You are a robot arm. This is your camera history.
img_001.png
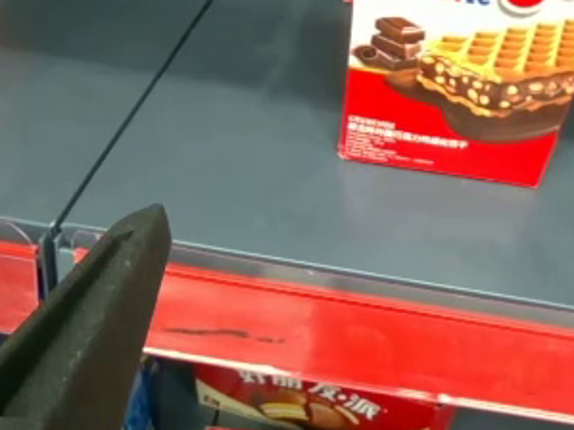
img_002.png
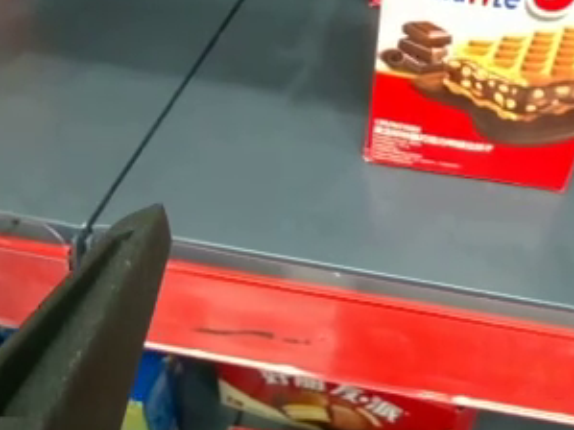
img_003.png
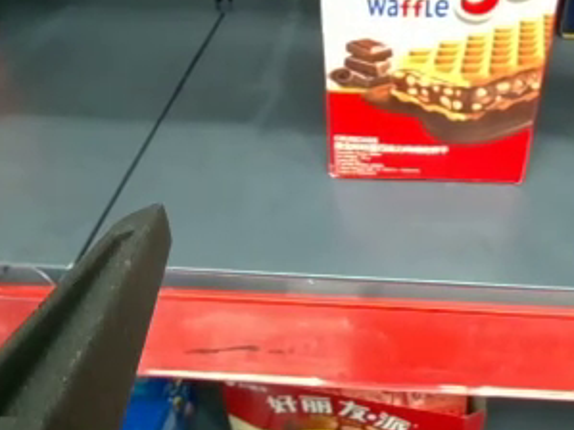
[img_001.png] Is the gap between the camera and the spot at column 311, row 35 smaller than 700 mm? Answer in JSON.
{"result": true}
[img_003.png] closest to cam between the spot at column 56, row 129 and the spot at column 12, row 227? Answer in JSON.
{"result": "spot at column 12, row 227"}
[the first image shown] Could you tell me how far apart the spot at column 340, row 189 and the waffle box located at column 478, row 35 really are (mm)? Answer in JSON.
{"result_mm": 92}
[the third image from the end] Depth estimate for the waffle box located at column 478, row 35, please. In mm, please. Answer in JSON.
{"result_mm": 252}
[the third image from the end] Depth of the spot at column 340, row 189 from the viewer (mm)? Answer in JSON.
{"result_mm": 295}
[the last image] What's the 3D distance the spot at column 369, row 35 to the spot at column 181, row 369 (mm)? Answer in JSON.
{"result_mm": 171}
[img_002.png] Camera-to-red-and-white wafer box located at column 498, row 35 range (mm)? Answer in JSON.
{"result_mm": 250}
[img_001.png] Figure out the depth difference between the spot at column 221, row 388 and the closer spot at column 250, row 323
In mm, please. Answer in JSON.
{"result_mm": 377}
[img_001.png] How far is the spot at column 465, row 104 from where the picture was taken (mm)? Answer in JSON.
{"result_mm": 275}
